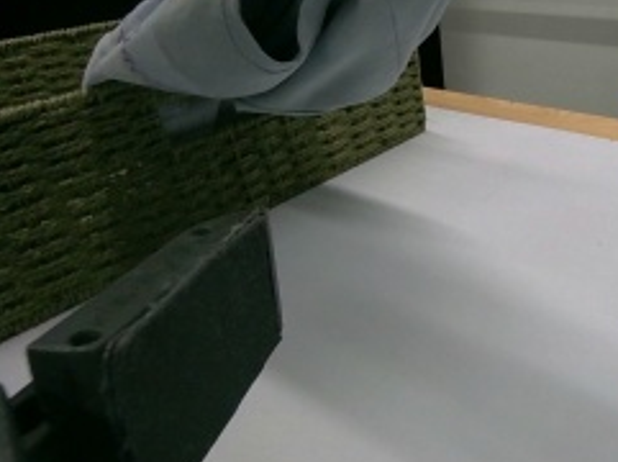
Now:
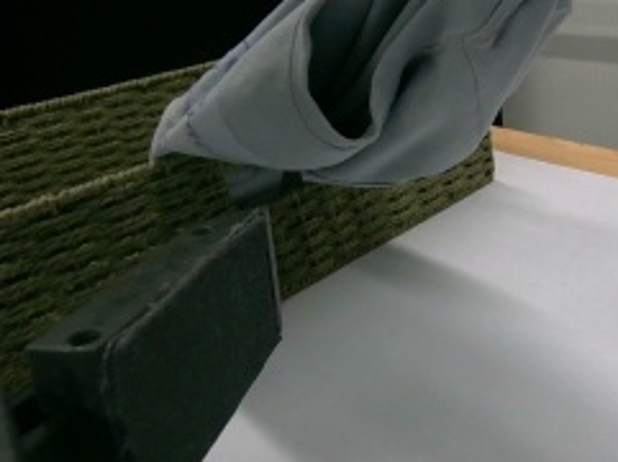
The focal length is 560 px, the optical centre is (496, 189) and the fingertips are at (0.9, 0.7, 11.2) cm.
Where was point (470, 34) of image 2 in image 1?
out of view
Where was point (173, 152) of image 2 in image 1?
[107, 79]
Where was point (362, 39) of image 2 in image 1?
out of view
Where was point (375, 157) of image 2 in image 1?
[305, 84]
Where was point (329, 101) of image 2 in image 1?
[261, 30]
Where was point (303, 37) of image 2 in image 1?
out of view
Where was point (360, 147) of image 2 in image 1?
[289, 71]
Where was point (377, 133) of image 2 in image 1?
[304, 57]
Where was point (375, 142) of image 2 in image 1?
[303, 66]
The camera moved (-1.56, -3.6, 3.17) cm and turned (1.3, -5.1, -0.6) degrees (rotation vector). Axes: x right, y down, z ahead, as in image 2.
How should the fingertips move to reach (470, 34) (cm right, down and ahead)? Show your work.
Match in image 1: out of view, so can't triangulate
Depth: about 22.4 cm
Right of the camera = (x - centre x) * depth / focal length = (470 - 496) * 22.4 / 560 = -1.0 cm
Down from the camera = (y - centre y) * depth / focal length = (34 - 189) * 22.4 / 560 = -6.2 cm
From the fingertips = (right, down, depth) - fingertips = (-1.0, -6.2, 22.4) - (0.9, 0.7, 11.2) = (-1.9, -6.9, 11.2) cm
Between the fingers? no
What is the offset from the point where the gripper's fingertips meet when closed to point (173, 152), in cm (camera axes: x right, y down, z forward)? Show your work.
Match in image 1: (107, 79)
Lens distortion: small
Corrected for the turn = (107, 79) rotated by (-1.3, 5.1, 0.6) degrees = (179, 94)
Disparity in y = 94 - 152 = -58 px
Pixels from centre = 94 - 189 = -95 px
Depth = (focal length * move down - pixels from centre * move ahead) / disparity = (560 * (-3.6) - (-95) * 3.17) / (-58) = (-2016 - (-301.15)) / (-58) = -1714.85 / (-58) = 29.6 cm
Right of the camera: about -17.2 cm
Down from the camera: about -2.0 cm
From the fingertips = (right, down, depth) - fingertips = (-17.2, -2.0, 29.6) - (0.9, 0.7, 11.2) = (-18.1, -2.7, 18.4) cm
Between the fingers? no
